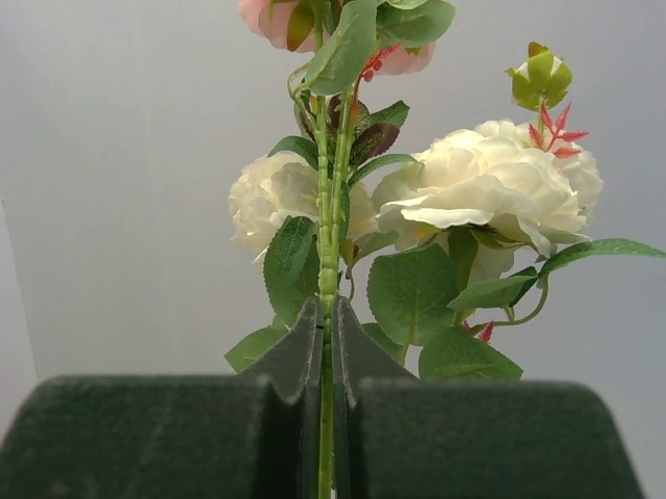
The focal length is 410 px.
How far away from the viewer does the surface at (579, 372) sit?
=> ~0.395 m.
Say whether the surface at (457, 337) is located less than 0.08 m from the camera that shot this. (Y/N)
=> N.
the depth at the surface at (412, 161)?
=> ~0.172 m.
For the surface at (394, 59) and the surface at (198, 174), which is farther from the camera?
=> The surface at (198, 174).
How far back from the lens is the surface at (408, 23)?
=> ~0.165 m.
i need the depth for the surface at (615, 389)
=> ~0.384 m.
